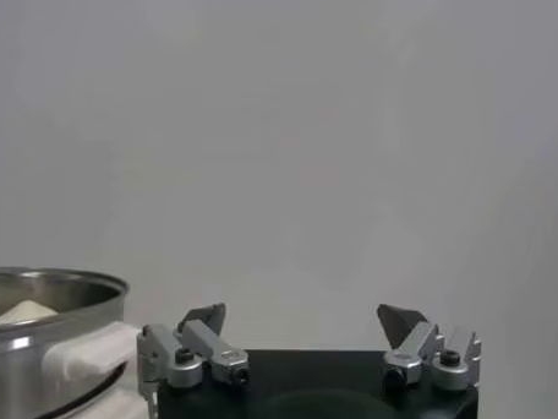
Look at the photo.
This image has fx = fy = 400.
The estimated depth of the spot at <310, 101> from the camera is sixty centimetres.
The image puts the spot at <327, 141> at a depth of fifty-nine centimetres.
In camera coordinates, the spot at <386, 185> has a depth of fifty-seven centimetres.
Relative to the camera, the spot at <465, 164> sits at a depth of fifty-four centimetres.
The depth of the spot at <501, 145> is fifty-three centimetres.
